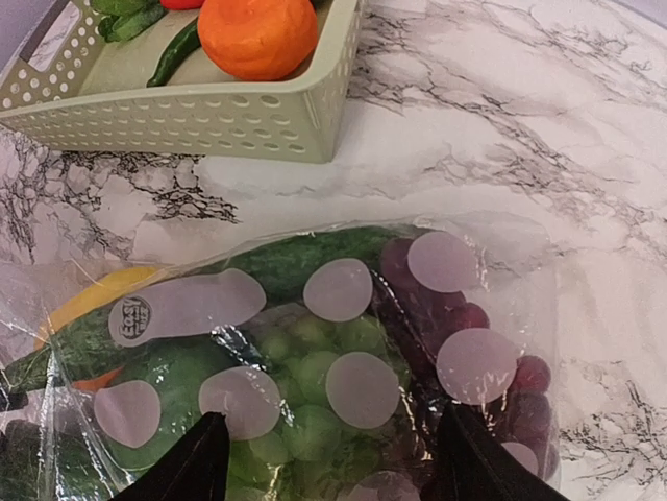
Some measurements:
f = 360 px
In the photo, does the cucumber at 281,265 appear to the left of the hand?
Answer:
yes
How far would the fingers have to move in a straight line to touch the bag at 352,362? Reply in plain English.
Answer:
Close to 2.0 cm.
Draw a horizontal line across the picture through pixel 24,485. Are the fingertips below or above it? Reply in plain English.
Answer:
In the picture, the fingertips are above pixel 24,485.
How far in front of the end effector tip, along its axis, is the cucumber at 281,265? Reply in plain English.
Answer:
About 5.8 cm.
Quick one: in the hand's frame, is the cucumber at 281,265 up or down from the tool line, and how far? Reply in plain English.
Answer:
2.1 cm up in the wrist view.
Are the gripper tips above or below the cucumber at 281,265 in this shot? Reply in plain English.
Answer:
The gripper tips appear below the cucumber at 281,265 in the shot.
